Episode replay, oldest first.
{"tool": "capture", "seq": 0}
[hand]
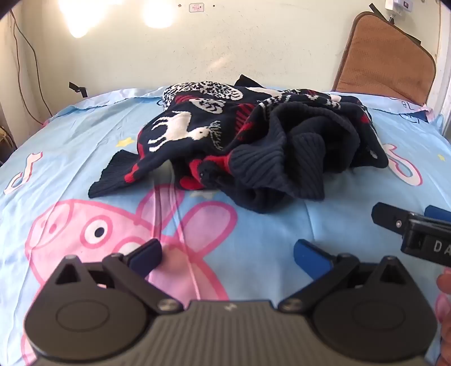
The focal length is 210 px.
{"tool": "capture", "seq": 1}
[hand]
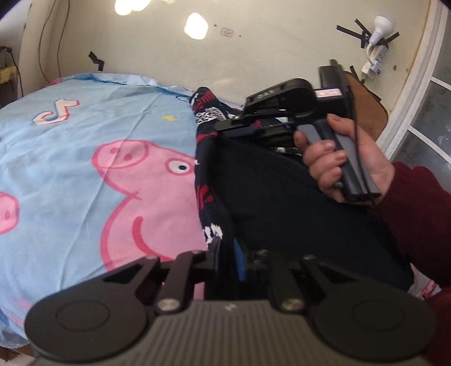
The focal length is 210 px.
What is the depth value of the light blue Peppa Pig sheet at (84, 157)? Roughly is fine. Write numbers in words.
One hundred eighty-five millimetres
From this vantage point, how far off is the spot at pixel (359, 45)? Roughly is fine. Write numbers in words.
Four hundred eighty-four millimetres
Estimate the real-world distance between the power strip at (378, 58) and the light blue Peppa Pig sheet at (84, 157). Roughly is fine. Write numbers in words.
Eight hundred forty-four millimetres
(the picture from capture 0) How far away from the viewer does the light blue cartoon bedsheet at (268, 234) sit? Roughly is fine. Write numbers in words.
One hundred fifty-six millimetres
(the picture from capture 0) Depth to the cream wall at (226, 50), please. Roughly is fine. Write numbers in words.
Four hundred three millimetres
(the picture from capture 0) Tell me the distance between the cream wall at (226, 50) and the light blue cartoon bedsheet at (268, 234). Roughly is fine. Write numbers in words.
Four hundred thirty-nine millimetres
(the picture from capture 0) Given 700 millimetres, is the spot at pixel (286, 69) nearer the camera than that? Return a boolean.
True
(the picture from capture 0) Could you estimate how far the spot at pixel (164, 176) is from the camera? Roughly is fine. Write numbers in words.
Two hundred four millimetres
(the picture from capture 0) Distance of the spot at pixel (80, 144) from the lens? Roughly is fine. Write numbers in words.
Two hundred seventy-nine millimetres
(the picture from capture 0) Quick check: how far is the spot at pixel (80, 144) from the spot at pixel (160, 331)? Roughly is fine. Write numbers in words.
Three hundred fifty millimetres
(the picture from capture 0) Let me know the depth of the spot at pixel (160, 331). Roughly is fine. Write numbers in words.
Forty-six millimetres
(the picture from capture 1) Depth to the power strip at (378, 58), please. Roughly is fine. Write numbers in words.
Four hundred seventy-four millimetres
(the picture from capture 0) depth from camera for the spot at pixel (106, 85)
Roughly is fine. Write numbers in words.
Four hundred forty millimetres
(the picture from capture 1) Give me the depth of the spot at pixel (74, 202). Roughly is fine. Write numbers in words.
One hundred forty-three millimetres
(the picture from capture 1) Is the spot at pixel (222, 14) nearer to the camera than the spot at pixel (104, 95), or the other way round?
The spot at pixel (104, 95)
